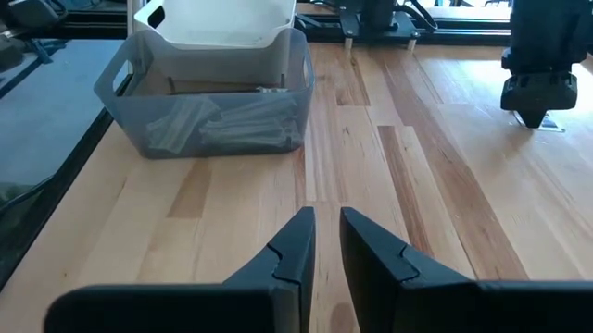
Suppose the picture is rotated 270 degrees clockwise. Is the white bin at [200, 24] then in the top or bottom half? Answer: Bottom
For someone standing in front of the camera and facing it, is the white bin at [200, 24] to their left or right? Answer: Right
